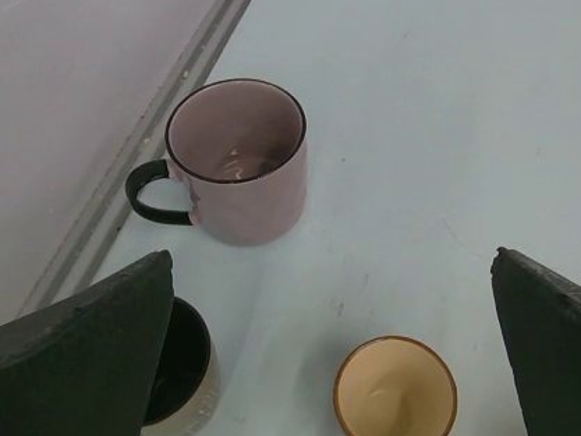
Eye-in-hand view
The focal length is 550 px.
- straight-line distance the black-lined mug at [177, 371] to the spot at pixel [18, 273]: 0.199 m
- straight-line distance the spot at pixel [422, 296] to the spot at pixel [555, 265]: 0.099 m
- straight-line distance the spot at pixel [124, 153] to the spot at pixel [220, 38]: 0.154 m
- straight-line distance the spot at pixel [330, 146] to the spot at pixel [197, 380]: 0.231 m
- the black-lined mug at [177, 371] depth from viewpoint: 0.293 m
- further back: the spot at pixel [220, 38] or the spot at pixel [18, 273]: the spot at pixel [220, 38]
- the spot at pixel [422, 296] depth estimate: 0.368 m
- z offset the spot at pixel [330, 146] from the spot at pixel [197, 380]: 0.167 m
